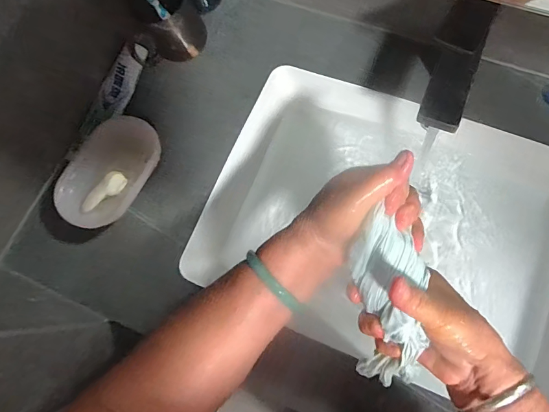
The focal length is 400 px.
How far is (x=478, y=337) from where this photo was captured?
1.091 ft

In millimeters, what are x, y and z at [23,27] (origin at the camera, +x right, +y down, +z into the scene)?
(-334, -245, 561)

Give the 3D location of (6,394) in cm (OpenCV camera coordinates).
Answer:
(-24.1, 16.8, 43.1)

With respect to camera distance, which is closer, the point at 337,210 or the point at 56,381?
the point at 337,210

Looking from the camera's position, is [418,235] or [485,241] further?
[485,241]

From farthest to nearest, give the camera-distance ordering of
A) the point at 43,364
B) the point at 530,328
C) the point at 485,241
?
the point at 485,241 → the point at 530,328 → the point at 43,364

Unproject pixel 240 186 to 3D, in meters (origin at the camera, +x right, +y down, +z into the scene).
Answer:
(-0.047, -0.032, 0.606)

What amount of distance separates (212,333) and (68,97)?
0.504 metres

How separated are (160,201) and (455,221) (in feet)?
1.453

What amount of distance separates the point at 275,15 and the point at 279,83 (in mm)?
121

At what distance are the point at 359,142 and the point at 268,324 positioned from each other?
0.369 metres

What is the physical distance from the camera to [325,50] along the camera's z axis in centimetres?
59.2

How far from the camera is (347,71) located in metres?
0.574

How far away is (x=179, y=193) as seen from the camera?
620 mm

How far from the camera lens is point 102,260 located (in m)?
0.575

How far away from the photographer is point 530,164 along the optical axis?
0.531 m

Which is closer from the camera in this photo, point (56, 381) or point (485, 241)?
point (56, 381)

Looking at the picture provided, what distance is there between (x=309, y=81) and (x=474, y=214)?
0.327 metres

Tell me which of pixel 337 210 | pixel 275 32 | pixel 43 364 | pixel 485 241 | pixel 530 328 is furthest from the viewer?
pixel 275 32

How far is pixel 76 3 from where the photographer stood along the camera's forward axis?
0.597m

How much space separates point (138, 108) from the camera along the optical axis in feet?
2.084

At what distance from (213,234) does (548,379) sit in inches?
18.10

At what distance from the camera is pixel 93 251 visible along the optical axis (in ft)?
1.881
